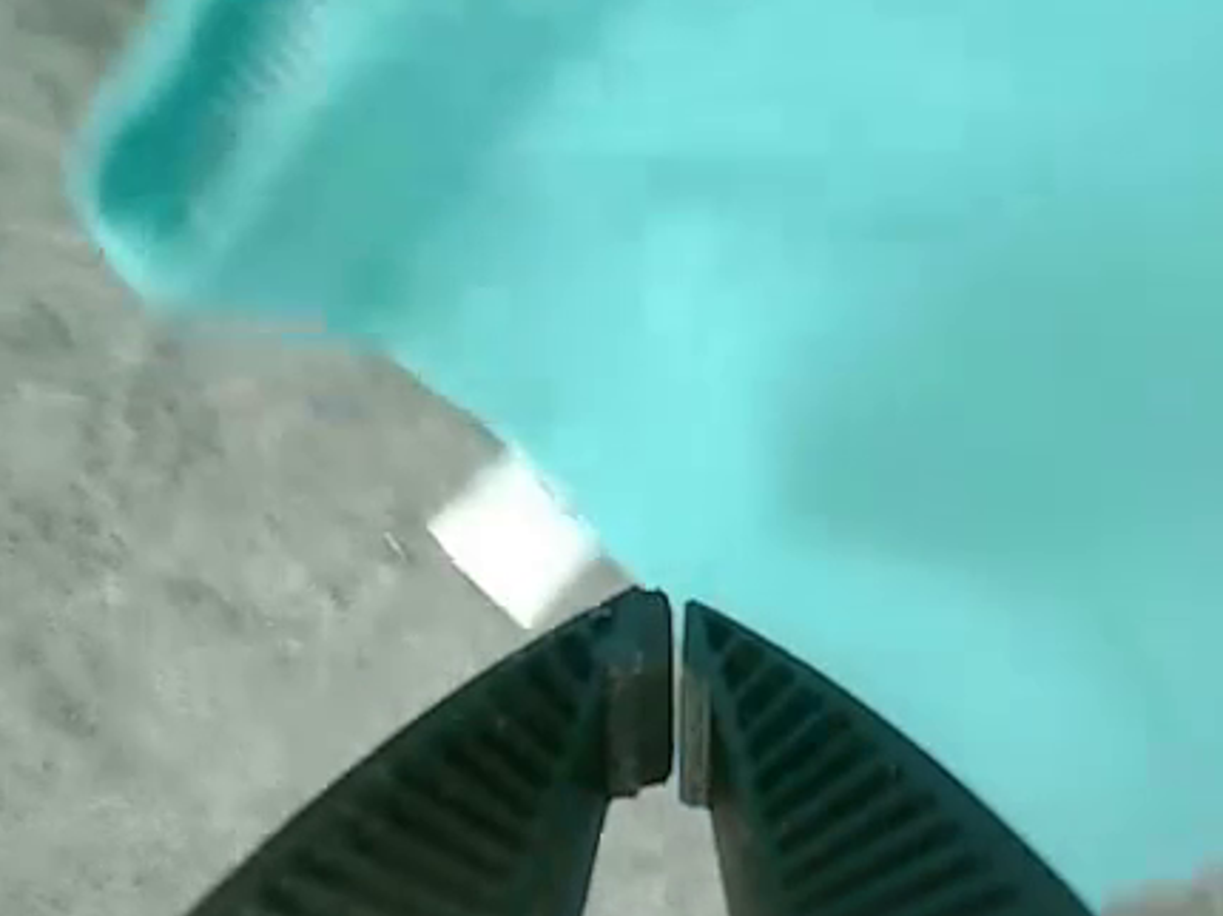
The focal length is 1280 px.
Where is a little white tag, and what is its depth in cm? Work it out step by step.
Pixel: (510, 533)
Endpoints: (464, 489), (567, 591)
Apparent span = √((567 − 464)² + (591 − 489)²) = 145 px
Actual span ≈ 2.1 cm
Distance from the camera = focal length × actual span ÷ apparent span = 1280 × 2.1 ÷ 145 = 18.5 cm
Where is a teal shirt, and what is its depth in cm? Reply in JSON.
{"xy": [1022, 169], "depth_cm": 14.3}
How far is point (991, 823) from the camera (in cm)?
9.9
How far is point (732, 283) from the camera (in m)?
0.146
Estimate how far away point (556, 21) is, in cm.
13.7
